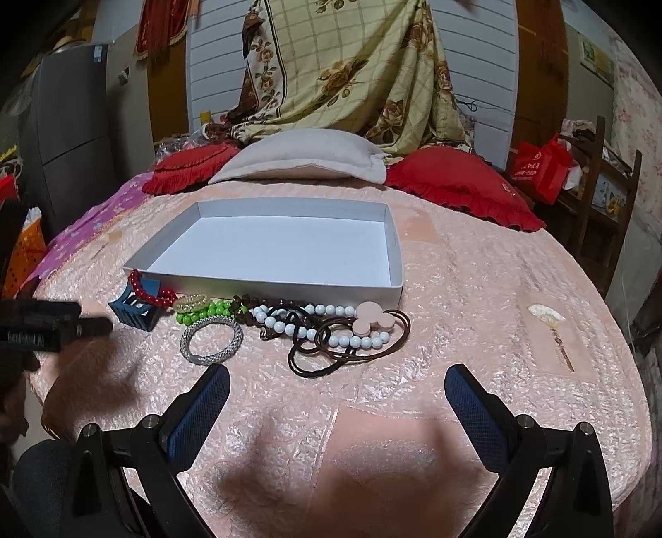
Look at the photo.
Where along the depth axis is the point at (x=123, y=277), counting from the camera? [centimetres] Tell me briefly.
Approximately 28.0 centimeters.
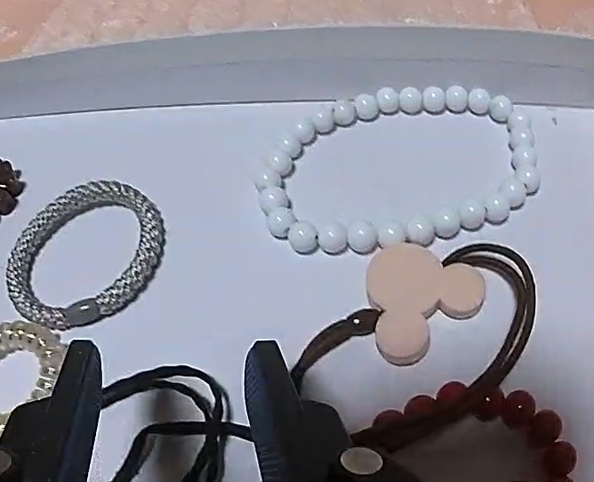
Where along the depth axis is the point at (x=91, y=191), counting from the camera? [centimetres] Tell me briefly.
Approximately 19.6 centimeters.
